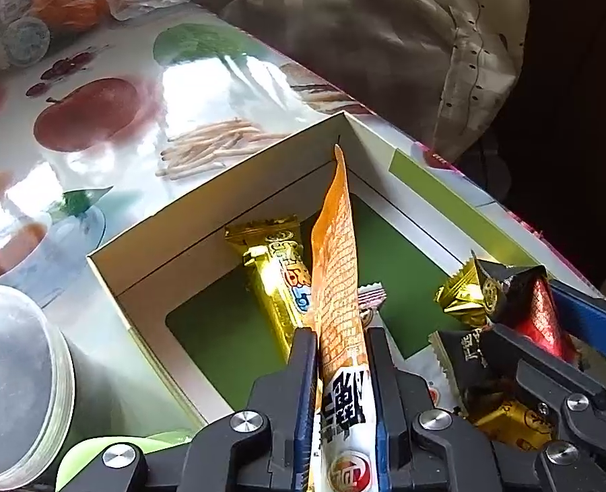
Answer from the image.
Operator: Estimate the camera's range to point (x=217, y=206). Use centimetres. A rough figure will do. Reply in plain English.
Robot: Point (x=217, y=206) sits about 19 cm away.
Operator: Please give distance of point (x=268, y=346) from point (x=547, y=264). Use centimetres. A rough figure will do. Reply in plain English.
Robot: Close to 16 cm.
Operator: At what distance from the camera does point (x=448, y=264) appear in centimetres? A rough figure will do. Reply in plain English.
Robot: The camera is 20 cm from point (x=448, y=264).
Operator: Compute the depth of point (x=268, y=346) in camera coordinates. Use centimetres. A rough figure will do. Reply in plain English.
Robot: 17 cm or so.
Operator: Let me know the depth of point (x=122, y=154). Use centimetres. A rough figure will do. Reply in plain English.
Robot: Approximately 24 cm.
